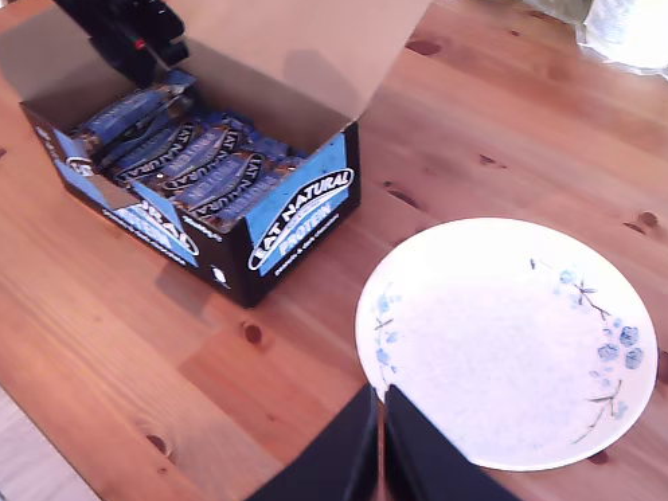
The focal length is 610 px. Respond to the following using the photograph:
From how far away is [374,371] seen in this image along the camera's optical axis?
0.387 metres

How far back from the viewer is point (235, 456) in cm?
39.0

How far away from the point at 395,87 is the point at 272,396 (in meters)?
0.362

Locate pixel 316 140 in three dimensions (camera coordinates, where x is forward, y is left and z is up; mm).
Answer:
(516, 14, 92)

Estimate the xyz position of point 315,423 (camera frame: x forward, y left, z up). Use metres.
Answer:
(0.400, 0.012, -0.115)

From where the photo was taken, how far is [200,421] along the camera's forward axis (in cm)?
40.8

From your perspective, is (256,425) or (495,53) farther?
(495,53)

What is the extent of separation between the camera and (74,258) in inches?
20.10

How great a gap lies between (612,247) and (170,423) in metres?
0.359

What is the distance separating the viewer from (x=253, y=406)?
1.351 ft

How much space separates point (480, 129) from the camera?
583 millimetres

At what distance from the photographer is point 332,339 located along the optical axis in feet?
1.448

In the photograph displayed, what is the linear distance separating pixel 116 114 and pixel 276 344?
0.252 metres

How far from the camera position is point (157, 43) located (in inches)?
16.34

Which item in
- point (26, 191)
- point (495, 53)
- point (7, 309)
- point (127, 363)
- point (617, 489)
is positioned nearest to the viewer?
point (617, 489)

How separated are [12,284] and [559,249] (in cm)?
42.3

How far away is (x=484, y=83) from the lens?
24.75 inches

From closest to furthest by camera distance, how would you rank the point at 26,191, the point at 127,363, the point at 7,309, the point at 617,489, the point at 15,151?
the point at 617,489
the point at 127,363
the point at 7,309
the point at 26,191
the point at 15,151

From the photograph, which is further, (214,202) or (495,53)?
(495,53)

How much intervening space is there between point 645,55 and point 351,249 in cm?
37.9

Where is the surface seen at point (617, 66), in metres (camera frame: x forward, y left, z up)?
(0.633, -0.297, 0.193)

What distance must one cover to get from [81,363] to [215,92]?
271 mm

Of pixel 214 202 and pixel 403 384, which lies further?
pixel 214 202
